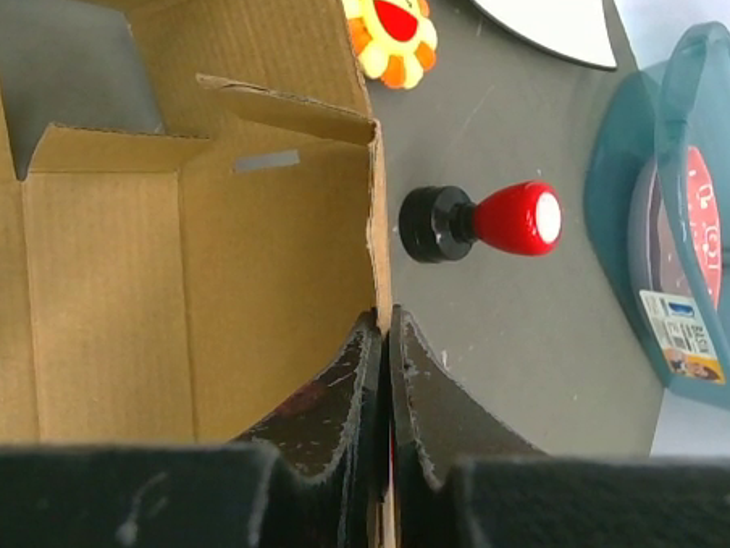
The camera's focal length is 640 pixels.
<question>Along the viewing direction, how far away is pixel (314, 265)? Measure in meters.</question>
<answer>I'd say 0.186 m.</answer>
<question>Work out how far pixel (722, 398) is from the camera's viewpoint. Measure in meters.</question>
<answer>It's about 0.563 m away.</answer>
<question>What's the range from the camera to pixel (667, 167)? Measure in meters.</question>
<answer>Looks like 0.419 m.</answer>
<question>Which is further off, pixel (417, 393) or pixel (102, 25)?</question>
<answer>That would be pixel (102, 25).</answer>
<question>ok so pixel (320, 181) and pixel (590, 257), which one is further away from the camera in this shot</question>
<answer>Farther: pixel (590, 257)</answer>
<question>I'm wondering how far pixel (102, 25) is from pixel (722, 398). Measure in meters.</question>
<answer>Just about 0.578 m.</answer>
